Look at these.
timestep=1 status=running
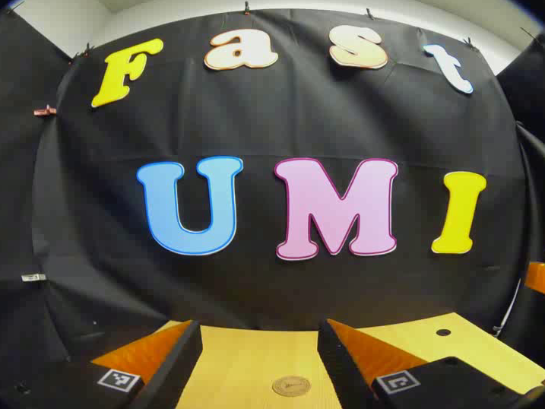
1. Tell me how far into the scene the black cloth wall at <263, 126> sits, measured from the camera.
66.0 centimetres
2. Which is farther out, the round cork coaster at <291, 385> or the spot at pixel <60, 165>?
The spot at pixel <60, 165>
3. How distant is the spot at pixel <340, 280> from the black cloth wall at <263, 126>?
56.7 centimetres
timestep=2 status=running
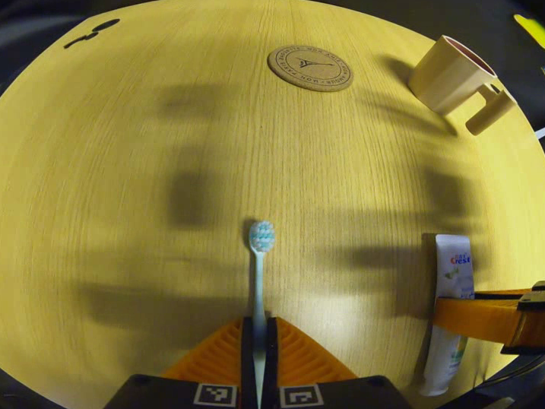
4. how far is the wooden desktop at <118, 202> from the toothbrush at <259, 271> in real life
11.5 centimetres
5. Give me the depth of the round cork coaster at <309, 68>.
21.7 centimetres
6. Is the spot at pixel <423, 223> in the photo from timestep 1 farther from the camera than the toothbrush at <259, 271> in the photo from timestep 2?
Yes
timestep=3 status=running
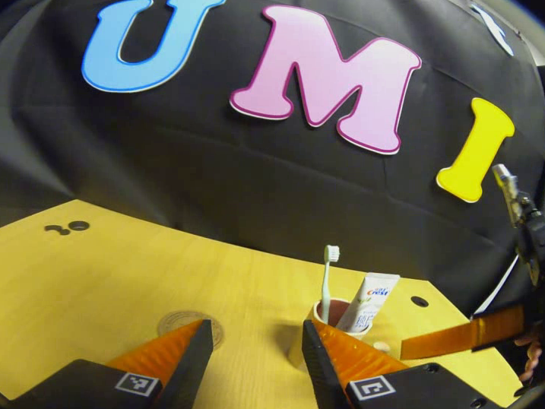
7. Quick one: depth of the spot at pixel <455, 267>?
60.9 centimetres
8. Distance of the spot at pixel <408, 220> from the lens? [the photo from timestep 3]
54.2 centimetres
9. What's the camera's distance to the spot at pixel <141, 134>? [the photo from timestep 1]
66.3 centimetres
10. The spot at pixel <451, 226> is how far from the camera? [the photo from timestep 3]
54.8 centimetres
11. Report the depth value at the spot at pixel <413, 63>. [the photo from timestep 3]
39.6 centimetres
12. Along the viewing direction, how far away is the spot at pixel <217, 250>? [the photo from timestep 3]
55.2 centimetres
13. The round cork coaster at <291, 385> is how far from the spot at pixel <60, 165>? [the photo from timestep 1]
109.3 centimetres
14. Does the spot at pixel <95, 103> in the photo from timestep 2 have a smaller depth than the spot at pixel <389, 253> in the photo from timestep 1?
Yes
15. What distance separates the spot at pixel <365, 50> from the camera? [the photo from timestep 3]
39.1 centimetres
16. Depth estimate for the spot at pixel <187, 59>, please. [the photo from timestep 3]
38.6 centimetres
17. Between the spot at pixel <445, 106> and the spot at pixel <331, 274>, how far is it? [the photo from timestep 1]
74.4 centimetres
